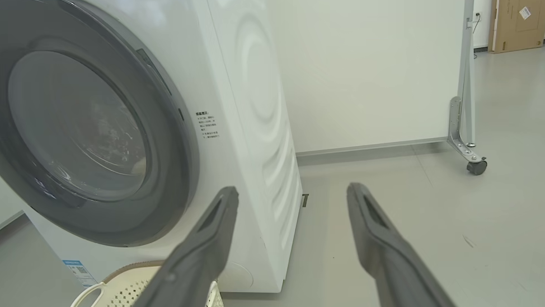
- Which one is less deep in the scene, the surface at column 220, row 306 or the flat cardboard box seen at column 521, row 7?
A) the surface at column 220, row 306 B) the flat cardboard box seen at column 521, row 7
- A) the surface at column 220, row 306
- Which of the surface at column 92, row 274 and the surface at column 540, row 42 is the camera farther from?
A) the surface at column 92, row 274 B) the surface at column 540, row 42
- B) the surface at column 540, row 42
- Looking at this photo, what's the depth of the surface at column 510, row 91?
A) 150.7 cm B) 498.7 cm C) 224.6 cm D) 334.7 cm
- A) 150.7 cm
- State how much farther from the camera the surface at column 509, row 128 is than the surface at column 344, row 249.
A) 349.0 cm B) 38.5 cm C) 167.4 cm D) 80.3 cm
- B) 38.5 cm
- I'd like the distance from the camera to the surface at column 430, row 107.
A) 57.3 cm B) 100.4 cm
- B) 100.4 cm
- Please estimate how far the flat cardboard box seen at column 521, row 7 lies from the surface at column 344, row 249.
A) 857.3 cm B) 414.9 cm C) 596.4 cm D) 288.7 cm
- D) 288.7 cm
